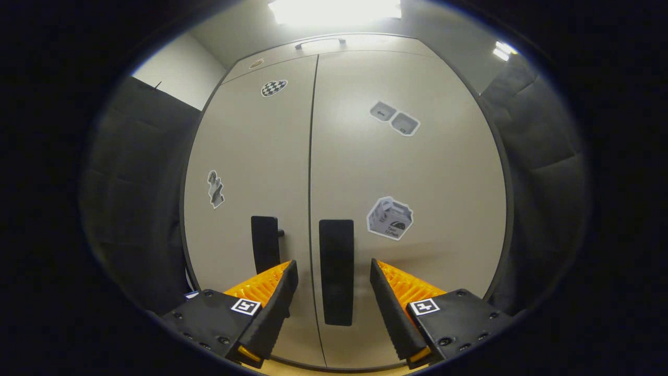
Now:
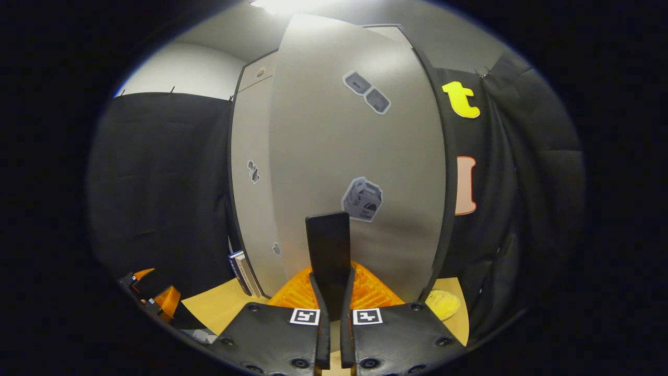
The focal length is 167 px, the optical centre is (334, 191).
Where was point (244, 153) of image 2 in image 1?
[206, 159]
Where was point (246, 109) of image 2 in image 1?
[223, 103]
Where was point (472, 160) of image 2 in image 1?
hidden
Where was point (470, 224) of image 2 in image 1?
hidden
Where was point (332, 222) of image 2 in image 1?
moved
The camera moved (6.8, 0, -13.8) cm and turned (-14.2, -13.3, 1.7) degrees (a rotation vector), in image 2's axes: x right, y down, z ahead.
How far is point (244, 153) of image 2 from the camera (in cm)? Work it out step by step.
Match in image 1: (206, 159)
Lens distortion: too large to triangulate
Depth by eye ≈ 38.2 cm
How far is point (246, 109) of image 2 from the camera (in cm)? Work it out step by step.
Match in image 1: (223, 103)
Lens distortion: too large to triangulate
Depth by eye ≈ 37.0 cm
